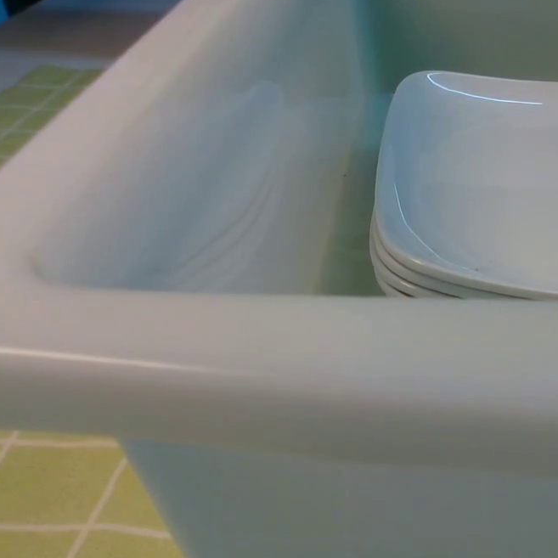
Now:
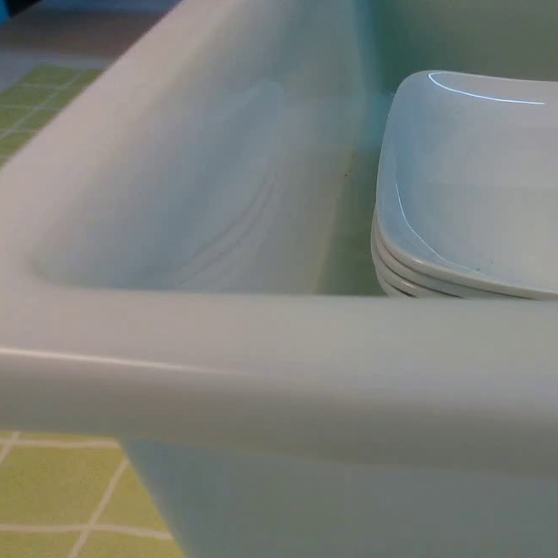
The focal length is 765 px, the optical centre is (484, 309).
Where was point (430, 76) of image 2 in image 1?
[428, 76]
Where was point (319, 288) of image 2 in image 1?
[318, 288]
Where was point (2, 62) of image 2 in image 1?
[1, 62]
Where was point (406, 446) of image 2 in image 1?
[402, 444]
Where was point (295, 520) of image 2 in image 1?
[292, 518]
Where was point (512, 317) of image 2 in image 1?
[508, 316]
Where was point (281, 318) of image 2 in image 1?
[278, 316]
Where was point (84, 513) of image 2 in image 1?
[83, 512]
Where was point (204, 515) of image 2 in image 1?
[202, 513]
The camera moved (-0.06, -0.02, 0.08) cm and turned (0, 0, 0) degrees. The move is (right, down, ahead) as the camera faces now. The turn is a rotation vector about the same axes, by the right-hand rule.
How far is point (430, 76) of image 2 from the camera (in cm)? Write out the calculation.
Match in image 1: (428, 76)
Lens distortion: small
With the camera's turn undone = (428, 76) rotated by (0, 0, 0) degrees = (428, 76)
Parallax in x = 428 - 430 = -2 px, too small to triangulate
Estimated depth ~ 49.7 cm
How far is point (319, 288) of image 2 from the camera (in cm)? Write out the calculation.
Match in image 1: (318, 288)
Lens distortion: small
With the camera's turn undone = (318, 288) rotated by (0, 0, 0) degrees = (318, 288)
Parallax in x = 318 - 319 = -1 px, too small to triangulate
Estimated depth ~ 38.0 cm
